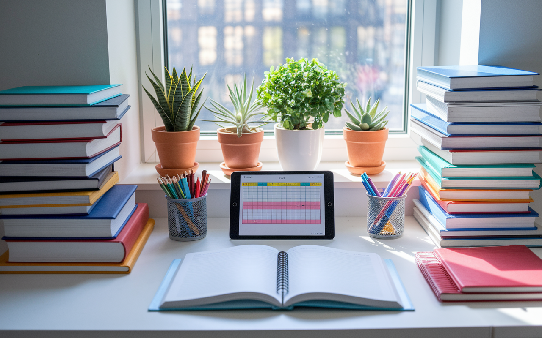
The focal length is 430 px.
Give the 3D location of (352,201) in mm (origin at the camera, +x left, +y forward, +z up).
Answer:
(-262, 1378, -105)

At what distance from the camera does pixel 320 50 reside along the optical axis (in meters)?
1.57

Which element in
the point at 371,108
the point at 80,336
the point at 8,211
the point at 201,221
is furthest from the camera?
the point at 371,108

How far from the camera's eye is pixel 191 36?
60.9 inches

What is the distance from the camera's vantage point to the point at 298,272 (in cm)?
93

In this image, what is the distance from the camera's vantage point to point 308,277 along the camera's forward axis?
90cm

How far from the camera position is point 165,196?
46.4 inches

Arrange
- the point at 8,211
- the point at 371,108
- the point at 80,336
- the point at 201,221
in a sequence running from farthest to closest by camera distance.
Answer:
the point at 371,108 > the point at 201,221 > the point at 8,211 > the point at 80,336

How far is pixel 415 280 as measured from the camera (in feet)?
3.16

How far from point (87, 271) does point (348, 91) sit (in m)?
1.06

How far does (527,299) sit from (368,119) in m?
0.71

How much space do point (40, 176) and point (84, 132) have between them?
142mm

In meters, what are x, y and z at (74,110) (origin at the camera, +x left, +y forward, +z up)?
(0.46, 1.01, 0.14)

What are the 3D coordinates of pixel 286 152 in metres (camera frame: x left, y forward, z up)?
(-0.05, 1.37, 0.05)

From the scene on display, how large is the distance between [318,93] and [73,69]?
0.72 metres

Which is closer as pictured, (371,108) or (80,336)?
(80,336)

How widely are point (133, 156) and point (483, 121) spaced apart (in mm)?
1089

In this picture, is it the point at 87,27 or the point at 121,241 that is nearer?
the point at 121,241

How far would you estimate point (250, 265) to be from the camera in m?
0.96

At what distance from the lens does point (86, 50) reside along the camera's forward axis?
123 centimetres

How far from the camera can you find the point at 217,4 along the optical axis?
60.3 inches

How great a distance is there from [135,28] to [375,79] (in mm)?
875

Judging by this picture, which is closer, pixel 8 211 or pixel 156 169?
pixel 8 211
